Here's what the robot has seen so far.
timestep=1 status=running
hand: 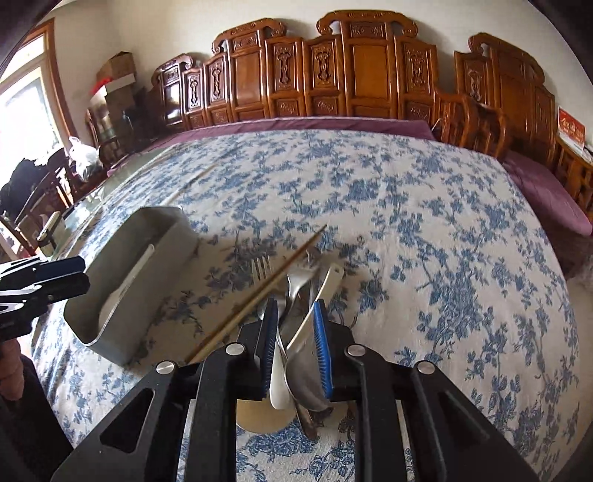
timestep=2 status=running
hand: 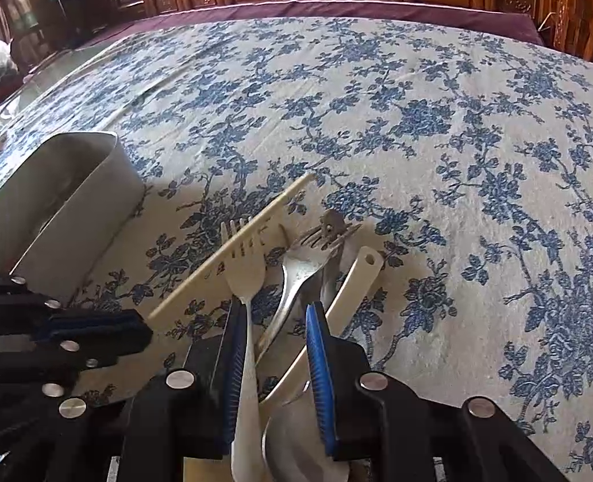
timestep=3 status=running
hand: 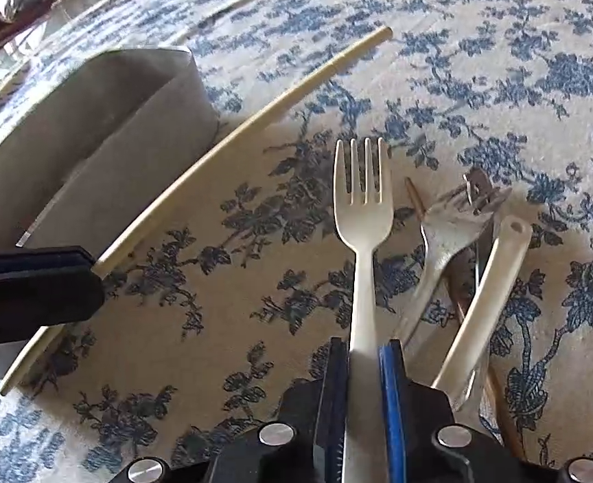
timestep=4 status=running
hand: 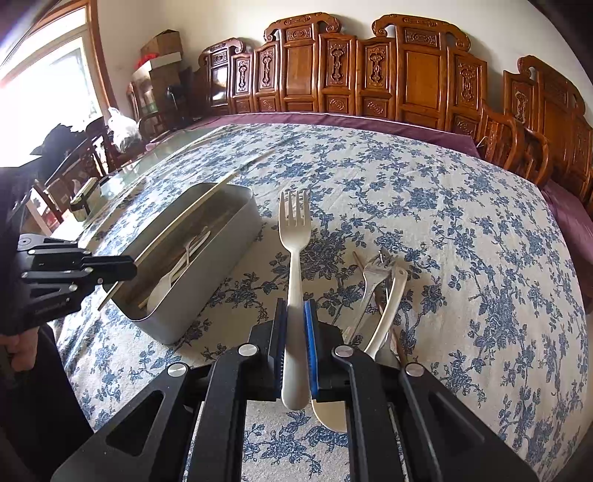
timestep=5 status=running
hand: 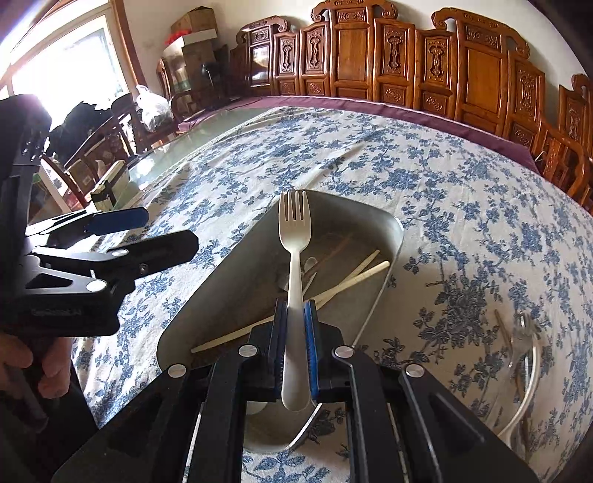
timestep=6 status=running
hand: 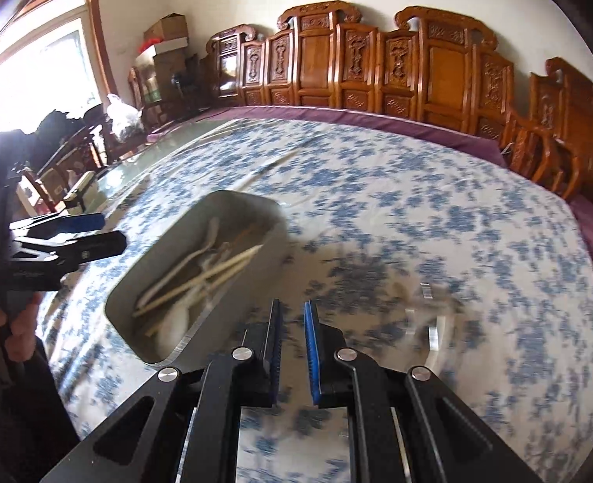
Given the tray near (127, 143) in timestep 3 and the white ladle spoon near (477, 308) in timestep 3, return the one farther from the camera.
That would be the tray.
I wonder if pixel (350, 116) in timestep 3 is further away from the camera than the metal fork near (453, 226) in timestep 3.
yes
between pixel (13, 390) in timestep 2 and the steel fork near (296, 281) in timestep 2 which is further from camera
That's the steel fork near (296, 281) in timestep 2.
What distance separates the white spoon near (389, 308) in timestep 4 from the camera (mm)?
I'd estimate 177 millimetres.
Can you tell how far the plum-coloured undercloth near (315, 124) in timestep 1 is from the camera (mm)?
Its depth is about 933 millimetres.
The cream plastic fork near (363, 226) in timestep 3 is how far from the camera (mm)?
167 millimetres or so.
